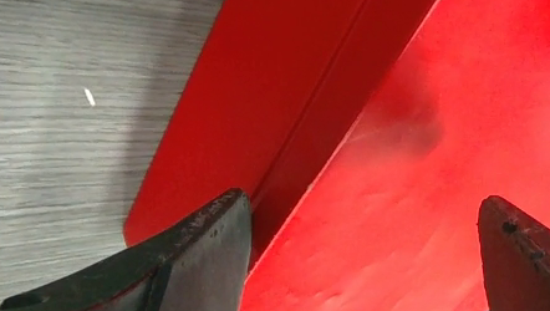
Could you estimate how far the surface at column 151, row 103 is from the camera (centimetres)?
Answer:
Somewhere near 19.1 centimetres.
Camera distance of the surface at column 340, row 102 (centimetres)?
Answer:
Estimated at 12.5 centimetres.
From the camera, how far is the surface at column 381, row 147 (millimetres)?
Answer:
135 millimetres.
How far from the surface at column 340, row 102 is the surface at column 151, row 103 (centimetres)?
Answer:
8.6 centimetres
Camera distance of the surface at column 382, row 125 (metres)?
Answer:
Maybe 0.128 metres.
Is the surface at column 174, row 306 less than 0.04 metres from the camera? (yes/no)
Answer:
no
